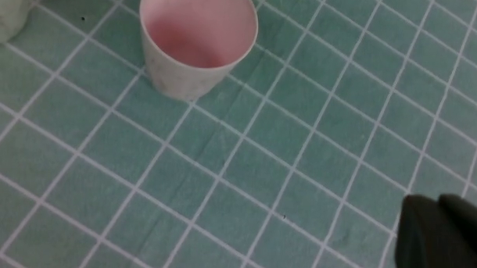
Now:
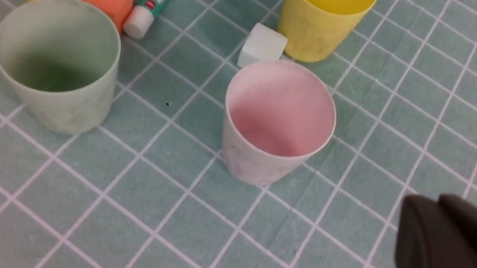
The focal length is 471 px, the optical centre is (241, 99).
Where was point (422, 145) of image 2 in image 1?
[348, 54]
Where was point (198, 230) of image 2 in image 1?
[123, 146]
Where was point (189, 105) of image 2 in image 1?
[108, 19]
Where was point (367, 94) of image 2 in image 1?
[296, 4]
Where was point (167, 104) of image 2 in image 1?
[83, 19]
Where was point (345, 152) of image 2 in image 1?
[273, 64]
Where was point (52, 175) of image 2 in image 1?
out of view
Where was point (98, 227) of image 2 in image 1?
[16, 149]
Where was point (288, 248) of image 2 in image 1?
[216, 159]
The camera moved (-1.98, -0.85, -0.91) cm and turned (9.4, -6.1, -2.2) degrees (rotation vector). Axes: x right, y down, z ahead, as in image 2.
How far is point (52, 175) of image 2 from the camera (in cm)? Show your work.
In image 1: out of view, so can't triangulate
Depth ≈ 36.4 cm
